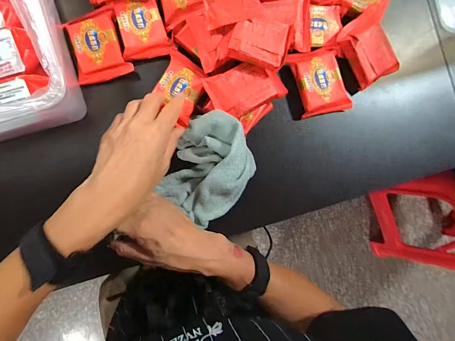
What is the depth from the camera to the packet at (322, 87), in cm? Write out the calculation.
Edge pixels: (310, 51), (327, 113)
Actual span across the line of sight ≈ 8.8 cm
Apparent span = √((327 − 310)² + (113 − 51)²) = 64 px
Focal length ≈ 280 px
Depth = focal length × actual span ÷ apparent span = 280 × 8.8 ÷ 64 = 38.5 cm
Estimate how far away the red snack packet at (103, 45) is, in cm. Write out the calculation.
Edge pixels: (84, 16), (108, 80)
Actual span across the line of sight ≈ 9.0 cm
Apparent span = √((108 − 84)² + (80 − 16)²) = 68 px
Depth = focal length × actual span ÷ apparent span = 280 × 9.0 ÷ 68 = 37.1 cm
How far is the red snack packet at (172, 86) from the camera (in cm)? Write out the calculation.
Edge pixels: (202, 72), (177, 125)
Actual span across the line of sight ≈ 7.7 cm
Apparent span = √((202 − 177)² + (125 − 72)²) = 59 px
Depth = focal length × actual span ÷ apparent span = 280 × 7.7 ÷ 59 = 36.5 cm
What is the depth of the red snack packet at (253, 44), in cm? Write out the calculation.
Edge pixels: (225, 35), (285, 53)
Actual span across the line of sight ≈ 7.6 cm
Apparent span = √((285 − 225)² + (53 − 35)²) = 63 px
Depth = focal length × actual span ÷ apparent span = 280 × 7.6 ÷ 63 = 33.8 cm
